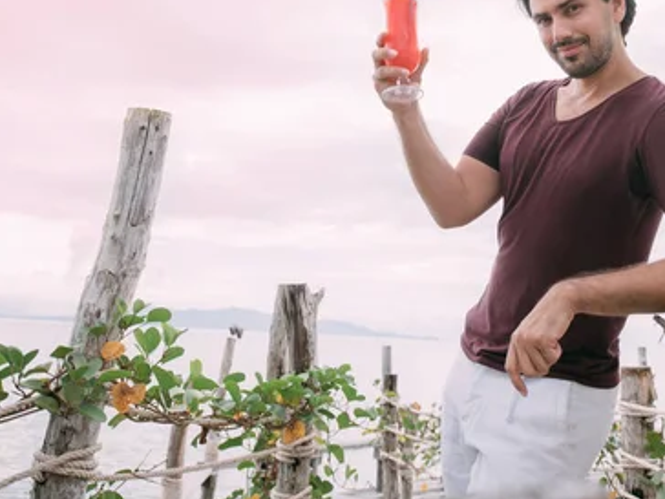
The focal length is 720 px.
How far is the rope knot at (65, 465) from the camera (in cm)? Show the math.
Edge pixels: (32, 464), (97, 463)
Physical size: about 22.7 cm
Size in the image = sqrt((97 - 32)^2 + (464 - 463)^2) = 65 px
Depth = focal length * physical size / size in the image = 720 * 22.7 / 65 = 251.4 cm
